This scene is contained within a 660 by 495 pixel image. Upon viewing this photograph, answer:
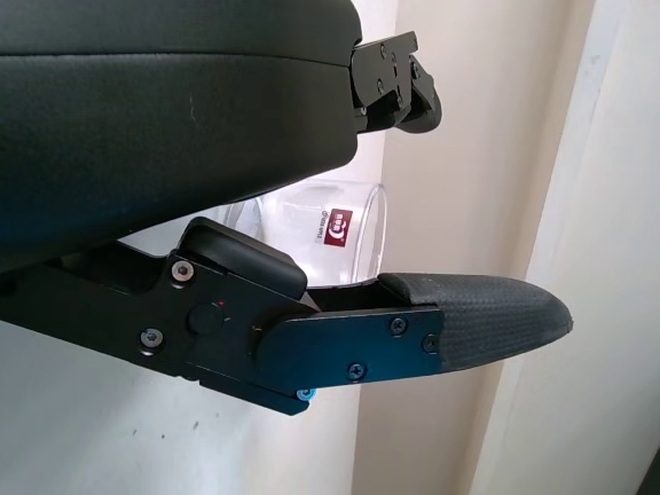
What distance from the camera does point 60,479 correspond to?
15.7cm

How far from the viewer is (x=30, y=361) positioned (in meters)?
0.137

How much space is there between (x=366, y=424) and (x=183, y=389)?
736mm

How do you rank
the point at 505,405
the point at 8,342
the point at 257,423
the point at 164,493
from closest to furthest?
the point at 8,342
the point at 164,493
the point at 257,423
the point at 505,405

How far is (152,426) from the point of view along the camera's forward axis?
207mm

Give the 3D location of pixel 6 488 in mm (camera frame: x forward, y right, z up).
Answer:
(136, -101, -76)

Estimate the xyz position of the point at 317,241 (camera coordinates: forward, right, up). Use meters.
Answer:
(0.251, -0.007, 0.003)

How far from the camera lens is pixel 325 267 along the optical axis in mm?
249

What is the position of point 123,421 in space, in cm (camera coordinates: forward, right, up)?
(18.6, -8.8, -7.4)

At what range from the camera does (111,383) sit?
17.7 cm

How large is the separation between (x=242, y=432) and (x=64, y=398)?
6.96 inches

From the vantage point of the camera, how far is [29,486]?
144 mm

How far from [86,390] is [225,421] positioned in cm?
13.3

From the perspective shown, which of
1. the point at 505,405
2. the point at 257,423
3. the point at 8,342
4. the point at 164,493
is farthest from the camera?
the point at 505,405

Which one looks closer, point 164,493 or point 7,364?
point 7,364

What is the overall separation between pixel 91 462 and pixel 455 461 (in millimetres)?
852

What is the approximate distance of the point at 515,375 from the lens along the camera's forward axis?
0.760 m

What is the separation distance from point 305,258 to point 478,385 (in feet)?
2.197

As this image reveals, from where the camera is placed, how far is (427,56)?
63.9 centimetres

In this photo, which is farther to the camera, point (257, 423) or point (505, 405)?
point (505, 405)

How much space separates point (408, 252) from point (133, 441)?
0.593 meters

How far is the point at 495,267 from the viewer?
712mm
